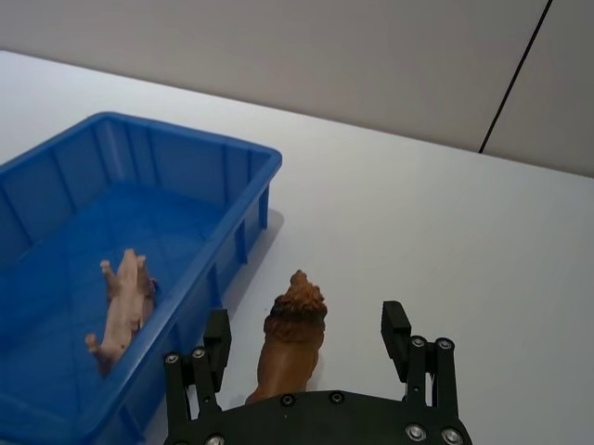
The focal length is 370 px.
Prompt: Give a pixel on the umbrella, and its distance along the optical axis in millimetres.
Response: I don't see the umbrella anywhere in the frame.

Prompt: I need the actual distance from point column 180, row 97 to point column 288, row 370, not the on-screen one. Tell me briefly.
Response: About 474 millimetres, straight-line.

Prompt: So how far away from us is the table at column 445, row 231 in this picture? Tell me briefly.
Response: Somewhere near 363 millimetres.

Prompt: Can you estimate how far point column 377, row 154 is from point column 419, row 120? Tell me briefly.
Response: ~91 millimetres

